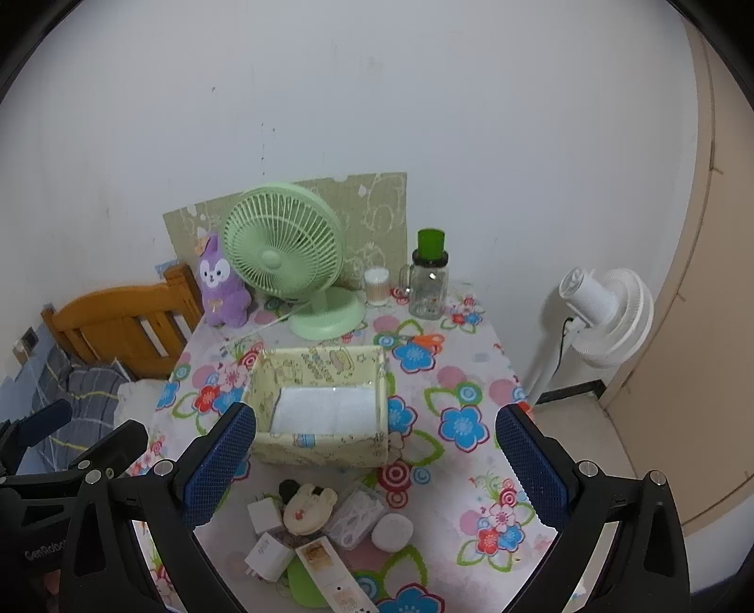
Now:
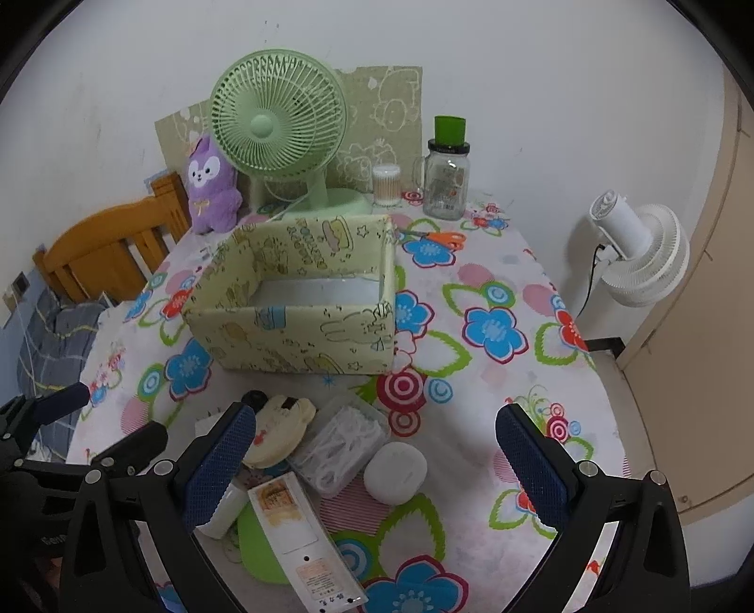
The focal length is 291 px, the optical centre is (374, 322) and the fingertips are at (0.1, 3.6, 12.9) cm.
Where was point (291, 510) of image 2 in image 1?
[326, 560]
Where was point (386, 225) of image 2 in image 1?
[379, 355]
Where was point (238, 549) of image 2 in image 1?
[288, 588]
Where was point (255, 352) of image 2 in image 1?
[289, 456]
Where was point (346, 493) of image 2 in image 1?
[360, 546]
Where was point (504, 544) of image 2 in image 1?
[468, 575]
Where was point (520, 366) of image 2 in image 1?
[481, 453]
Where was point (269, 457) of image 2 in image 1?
[309, 528]
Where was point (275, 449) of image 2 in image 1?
[313, 523]
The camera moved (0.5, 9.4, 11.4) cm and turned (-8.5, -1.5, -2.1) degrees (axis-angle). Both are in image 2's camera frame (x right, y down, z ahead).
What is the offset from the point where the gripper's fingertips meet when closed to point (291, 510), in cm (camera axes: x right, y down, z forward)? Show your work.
Same point in image 1: (326, 560)
Lens distortion: too large to triangulate
Depth ≈ 18.0 cm
Right of the camera ≈ -6.3 cm
Down from the camera ≈ 14.2 cm
Offset = (right, down, depth) − fingertips = (-6.3, 14.2, 18.0) − (0.1, 3.6, 12.9) = (-6.4, 10.6, 5.1) cm
Would closing now pinch that exact spot? no
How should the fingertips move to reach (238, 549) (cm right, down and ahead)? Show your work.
Same point in image 1: (288, 588)
Lens distortion: large, but it has little effect on this depth
With the camera's turn undone = (288, 588) rotated by (8.5, 1.5, 2.1) degrees = (297, 514)
Parallax in x = 297 − 238 = 59 px
Pixels from centre = 297 − 374 = -77 px
Depth = (focal length × move right − pixels from centre × move ahead) / parallax = (291 × 0.5 − (-77) × 11.4) / 59 = (145.5 − (-877.8)) / 59 = 1023.3 / 59 = 17.3 cm
Right of the camera ≈ -11.8 cm
Down from the camera ≈ 19.6 cm
Offset = (right, down, depth) − fingertips = (-11.8, 19.6, 17.3) − (0.1, 3.6, 12.9) = (-11.9, 16.0, 4.4) cm
Would closing now pinch that exact spot? no
